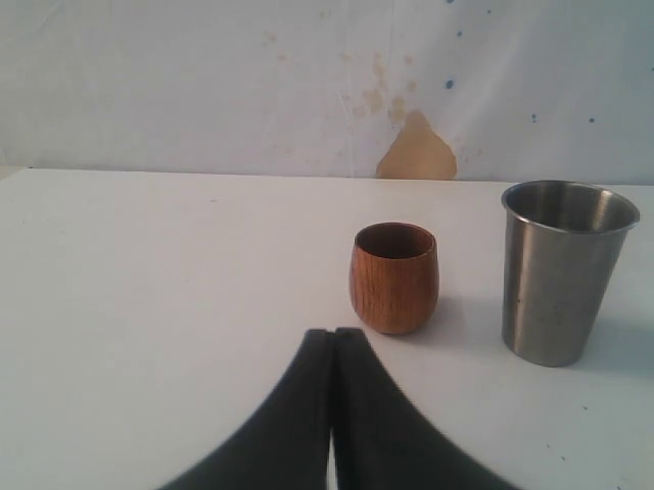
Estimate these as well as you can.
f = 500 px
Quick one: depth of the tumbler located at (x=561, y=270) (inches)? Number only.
13.6
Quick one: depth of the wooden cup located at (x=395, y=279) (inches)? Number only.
15.6
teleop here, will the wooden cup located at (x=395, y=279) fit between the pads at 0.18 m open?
yes
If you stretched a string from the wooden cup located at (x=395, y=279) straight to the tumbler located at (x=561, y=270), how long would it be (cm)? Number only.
11.7
